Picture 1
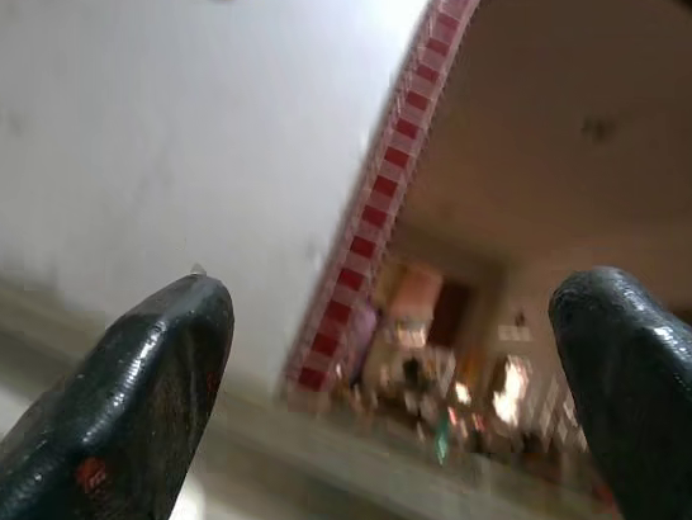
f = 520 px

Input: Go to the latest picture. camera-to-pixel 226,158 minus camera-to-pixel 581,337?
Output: approximately 79.3 cm
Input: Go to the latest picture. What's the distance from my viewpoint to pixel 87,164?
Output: approximately 82.8 cm
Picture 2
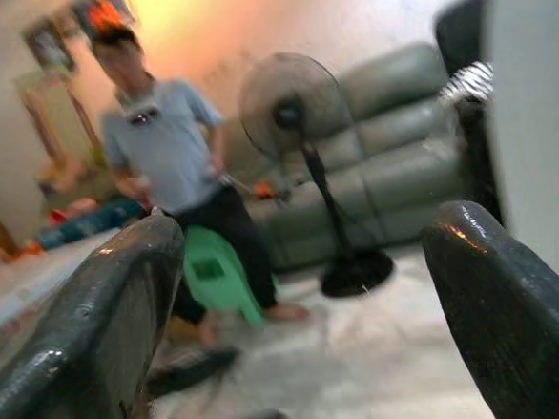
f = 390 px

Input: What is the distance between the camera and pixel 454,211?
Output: approximately 9.1 cm
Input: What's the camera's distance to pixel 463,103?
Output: approximately 97.4 cm
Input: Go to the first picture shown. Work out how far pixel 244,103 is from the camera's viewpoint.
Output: approximately 91.4 cm
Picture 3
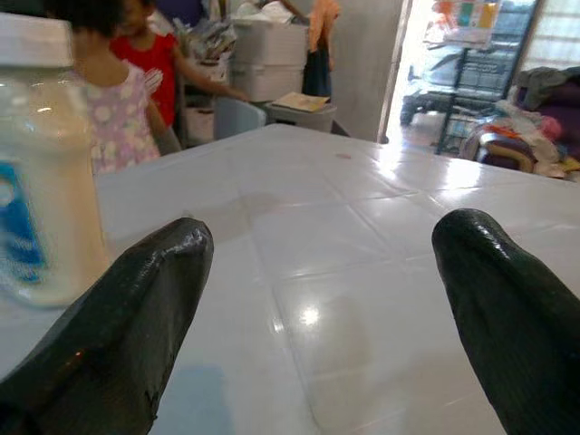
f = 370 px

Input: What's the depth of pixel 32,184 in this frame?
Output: approximately 17.4 cm
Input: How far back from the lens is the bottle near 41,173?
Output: approximately 17.3 cm
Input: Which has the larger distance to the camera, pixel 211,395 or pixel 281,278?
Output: pixel 281,278
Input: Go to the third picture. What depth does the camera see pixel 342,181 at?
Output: approximately 46.9 cm
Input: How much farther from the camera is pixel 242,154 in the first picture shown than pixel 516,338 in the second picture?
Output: 82.5 cm
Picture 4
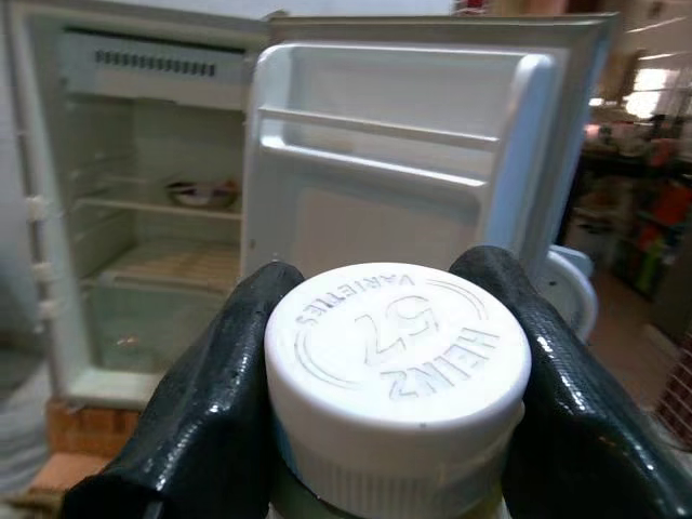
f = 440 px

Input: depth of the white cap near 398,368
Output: approximately 6.0 cm
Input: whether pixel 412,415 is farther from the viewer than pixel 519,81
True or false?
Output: false
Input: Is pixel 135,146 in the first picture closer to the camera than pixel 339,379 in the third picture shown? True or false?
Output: false
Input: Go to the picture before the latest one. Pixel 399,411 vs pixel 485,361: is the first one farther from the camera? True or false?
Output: true
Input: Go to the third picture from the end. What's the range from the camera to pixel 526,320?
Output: approximately 6.4 cm
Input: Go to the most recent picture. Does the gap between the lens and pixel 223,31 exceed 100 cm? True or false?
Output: false
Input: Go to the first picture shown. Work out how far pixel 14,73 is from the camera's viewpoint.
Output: approximately 83.1 cm
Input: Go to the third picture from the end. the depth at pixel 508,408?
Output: approximately 7.1 cm
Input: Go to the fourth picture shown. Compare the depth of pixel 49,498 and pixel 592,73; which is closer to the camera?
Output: pixel 592,73
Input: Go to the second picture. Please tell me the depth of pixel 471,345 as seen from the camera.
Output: approximately 8.1 cm
